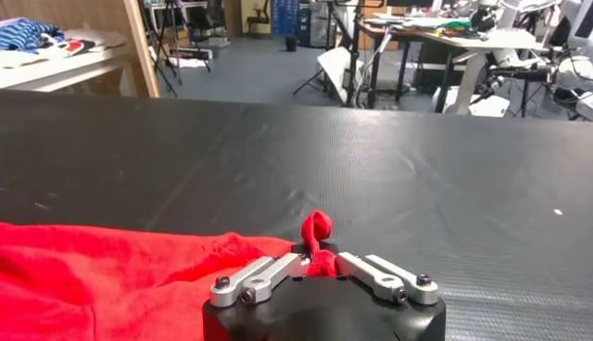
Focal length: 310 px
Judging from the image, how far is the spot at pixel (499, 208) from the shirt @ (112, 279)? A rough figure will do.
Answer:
about 0.32 meters
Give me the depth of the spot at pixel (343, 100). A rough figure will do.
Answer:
about 3.01 meters
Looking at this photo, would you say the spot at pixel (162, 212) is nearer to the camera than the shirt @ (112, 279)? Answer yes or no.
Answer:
no
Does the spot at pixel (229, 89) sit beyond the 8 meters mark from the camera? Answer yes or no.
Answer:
no
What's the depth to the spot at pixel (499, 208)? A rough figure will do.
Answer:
about 0.28 meters
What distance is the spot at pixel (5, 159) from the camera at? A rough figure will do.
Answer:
about 0.34 meters
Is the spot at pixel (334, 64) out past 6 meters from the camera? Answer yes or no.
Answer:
no
